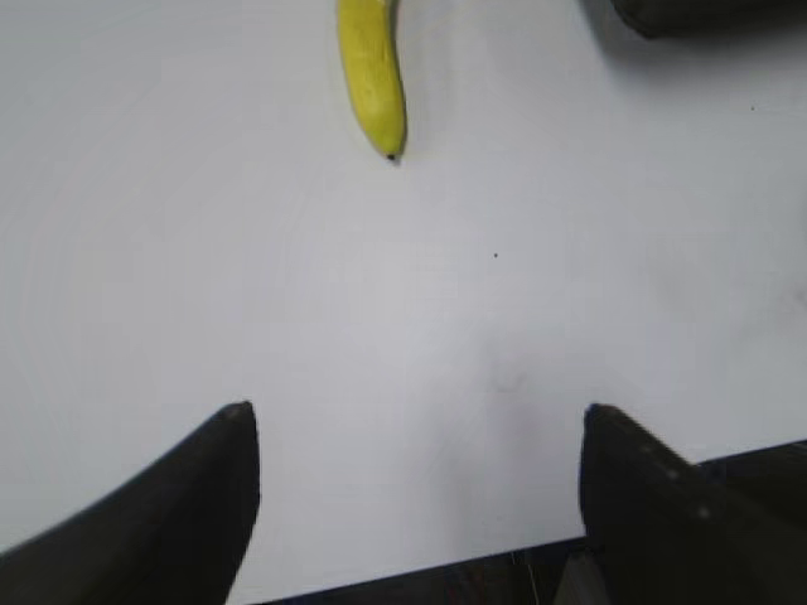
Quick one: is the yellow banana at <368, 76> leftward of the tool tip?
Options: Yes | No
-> Yes
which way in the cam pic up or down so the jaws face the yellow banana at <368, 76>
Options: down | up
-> up
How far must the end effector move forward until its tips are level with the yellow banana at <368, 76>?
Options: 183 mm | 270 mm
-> 270 mm
